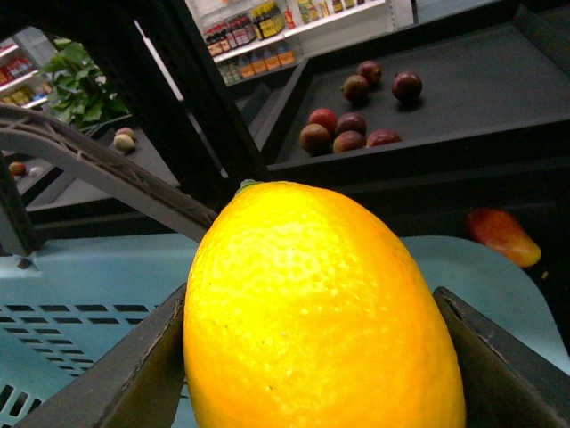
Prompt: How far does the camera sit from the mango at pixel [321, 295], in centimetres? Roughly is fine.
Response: 7

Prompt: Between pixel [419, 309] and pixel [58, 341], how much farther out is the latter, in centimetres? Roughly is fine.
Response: 20

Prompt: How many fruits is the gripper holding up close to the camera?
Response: One

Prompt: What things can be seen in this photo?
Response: A large yellow fruit, gripper fingers, a teal basket, dark red round fruits, a red and yellow fruit, black shelves, bottles or jars, and green leaves

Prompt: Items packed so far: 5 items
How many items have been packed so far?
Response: So far, 5 items have been packed.

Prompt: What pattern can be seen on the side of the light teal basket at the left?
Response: It has rows of narrow slots cut through it.

